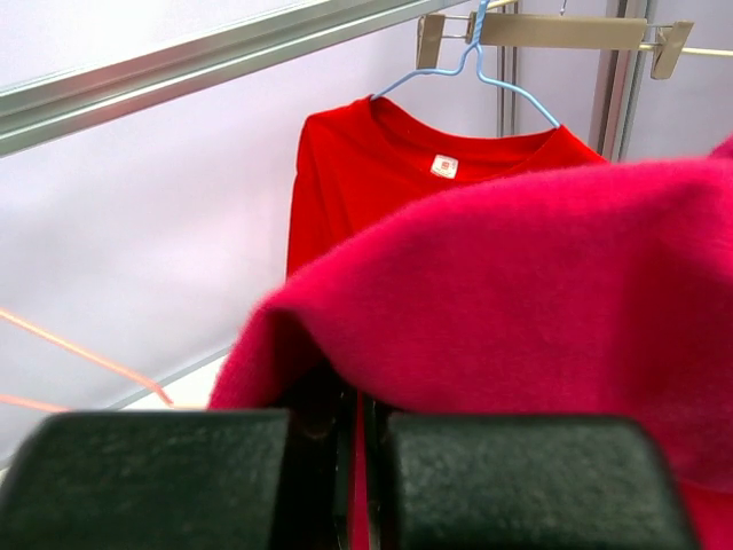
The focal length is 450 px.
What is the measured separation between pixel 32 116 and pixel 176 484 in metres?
0.297

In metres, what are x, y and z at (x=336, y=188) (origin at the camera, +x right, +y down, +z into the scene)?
(-0.039, -0.109, 0.538)

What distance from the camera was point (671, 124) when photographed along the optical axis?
23.70 inches

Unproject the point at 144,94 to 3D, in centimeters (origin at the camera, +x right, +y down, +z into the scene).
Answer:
(-13.6, -11.3, 27.0)

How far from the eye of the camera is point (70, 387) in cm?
69.0

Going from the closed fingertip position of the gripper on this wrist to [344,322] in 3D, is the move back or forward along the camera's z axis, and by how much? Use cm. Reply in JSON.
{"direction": "back", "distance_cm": 7.8}

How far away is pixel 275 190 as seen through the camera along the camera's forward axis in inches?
28.07

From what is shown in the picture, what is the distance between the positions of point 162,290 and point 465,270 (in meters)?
0.707

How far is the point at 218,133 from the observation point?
627 mm

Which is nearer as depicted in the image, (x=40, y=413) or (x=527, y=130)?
(x=40, y=413)

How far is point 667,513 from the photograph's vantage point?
30 mm

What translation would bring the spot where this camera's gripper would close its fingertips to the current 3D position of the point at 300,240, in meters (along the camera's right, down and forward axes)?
(-0.092, -0.074, 0.470)

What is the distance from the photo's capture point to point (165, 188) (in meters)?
0.625

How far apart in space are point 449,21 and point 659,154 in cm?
39.0

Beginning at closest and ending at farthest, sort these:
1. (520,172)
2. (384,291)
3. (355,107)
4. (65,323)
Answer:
(384,291)
(520,172)
(355,107)
(65,323)

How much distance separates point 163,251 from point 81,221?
112 millimetres

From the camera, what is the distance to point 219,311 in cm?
76.4

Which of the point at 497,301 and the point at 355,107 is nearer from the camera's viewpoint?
the point at 497,301

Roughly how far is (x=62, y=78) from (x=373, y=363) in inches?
10.82

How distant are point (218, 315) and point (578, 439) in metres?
0.784

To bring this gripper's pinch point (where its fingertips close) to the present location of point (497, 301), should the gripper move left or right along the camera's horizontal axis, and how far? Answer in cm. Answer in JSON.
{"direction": "right", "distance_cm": 2.3}

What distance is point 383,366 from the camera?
0.075m

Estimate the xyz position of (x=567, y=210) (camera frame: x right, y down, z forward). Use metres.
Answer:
(0.031, -0.011, 0.070)

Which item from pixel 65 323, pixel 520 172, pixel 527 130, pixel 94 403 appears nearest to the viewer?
pixel 520 172

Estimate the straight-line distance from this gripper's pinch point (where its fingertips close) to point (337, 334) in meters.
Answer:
0.078

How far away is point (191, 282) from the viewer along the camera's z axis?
0.712 meters

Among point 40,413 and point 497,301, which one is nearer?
point 497,301
